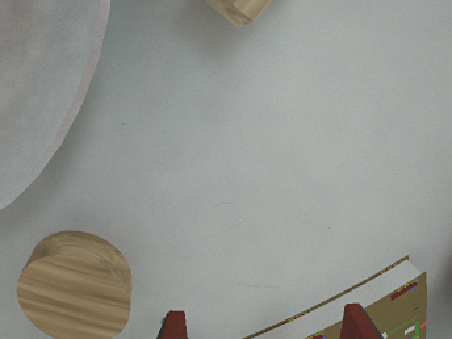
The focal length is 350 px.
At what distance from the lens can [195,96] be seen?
13.5cm

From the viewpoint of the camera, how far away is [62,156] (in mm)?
133

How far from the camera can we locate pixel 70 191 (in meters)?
0.14

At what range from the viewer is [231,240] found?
0.16 metres

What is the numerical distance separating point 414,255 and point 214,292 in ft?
0.41

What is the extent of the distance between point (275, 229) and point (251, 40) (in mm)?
87

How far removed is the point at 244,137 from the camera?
145 millimetres

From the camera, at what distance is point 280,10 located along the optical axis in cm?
13.0

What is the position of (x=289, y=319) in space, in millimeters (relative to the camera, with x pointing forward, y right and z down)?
(183, 36, 85)

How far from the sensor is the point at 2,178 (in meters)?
0.10

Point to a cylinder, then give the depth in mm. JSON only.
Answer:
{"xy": [76, 288], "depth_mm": 130}

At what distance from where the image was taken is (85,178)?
137mm

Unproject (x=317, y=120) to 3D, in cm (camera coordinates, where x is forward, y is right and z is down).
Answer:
(14.8, 4.0, -2.2)
